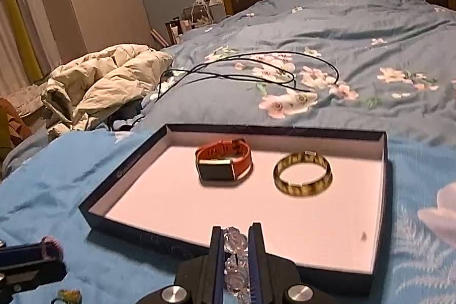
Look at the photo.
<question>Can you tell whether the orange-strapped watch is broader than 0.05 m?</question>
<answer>yes</answer>
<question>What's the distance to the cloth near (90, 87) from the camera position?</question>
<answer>0.942 m</answer>
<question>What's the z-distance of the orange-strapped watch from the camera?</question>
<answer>0.335 m</answer>
